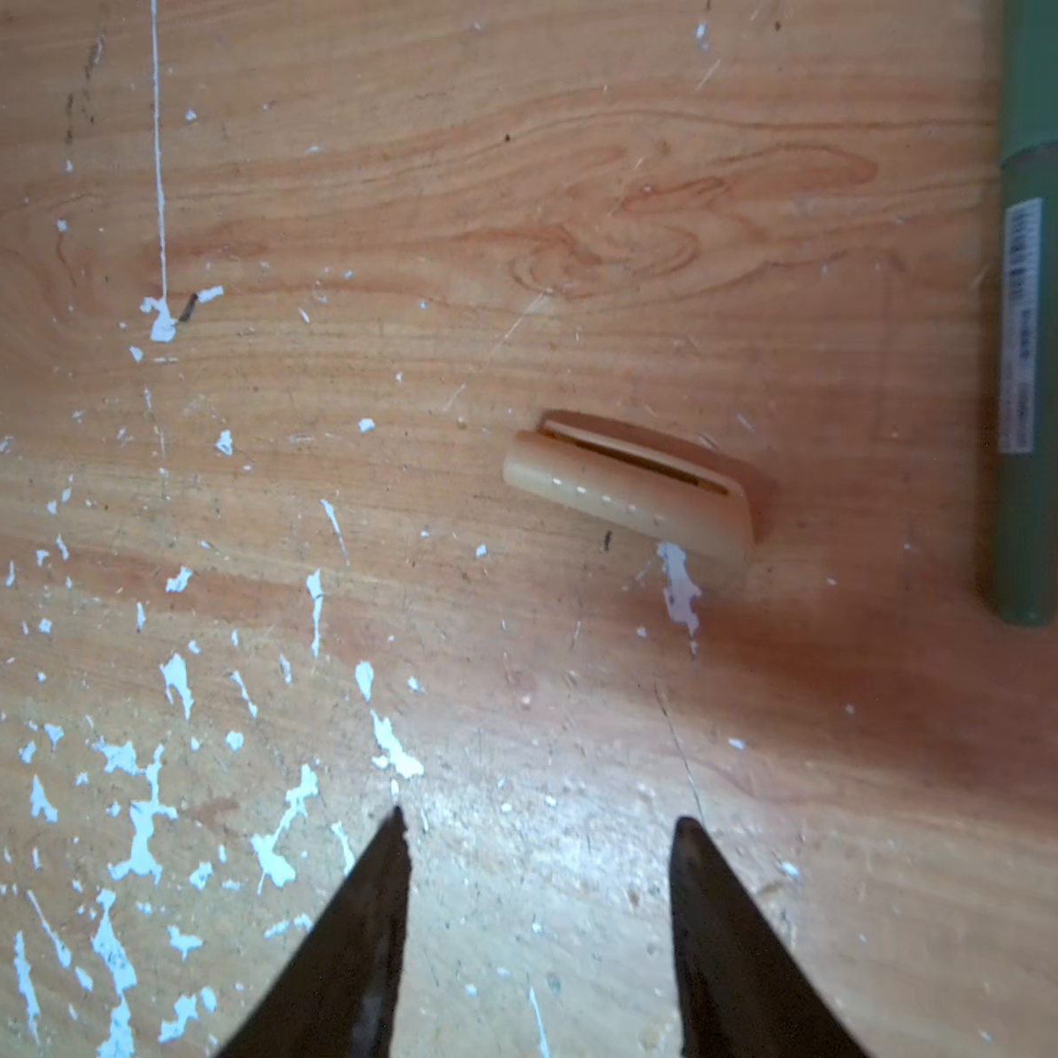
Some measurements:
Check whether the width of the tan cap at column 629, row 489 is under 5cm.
Yes.
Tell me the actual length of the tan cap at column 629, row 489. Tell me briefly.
I'd put the tan cap at column 629, row 489 at 6.0cm.
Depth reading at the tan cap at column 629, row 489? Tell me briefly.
The tan cap at column 629, row 489 sits about 13.3cm away.
